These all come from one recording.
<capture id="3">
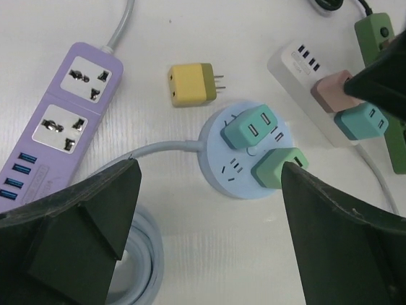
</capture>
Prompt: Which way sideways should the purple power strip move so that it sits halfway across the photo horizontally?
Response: Right

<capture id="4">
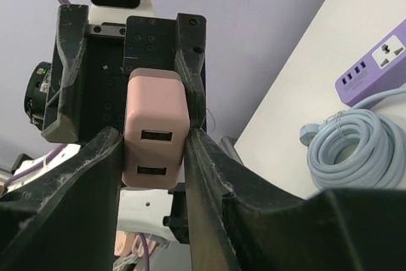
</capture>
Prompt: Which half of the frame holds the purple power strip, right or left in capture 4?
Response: Right

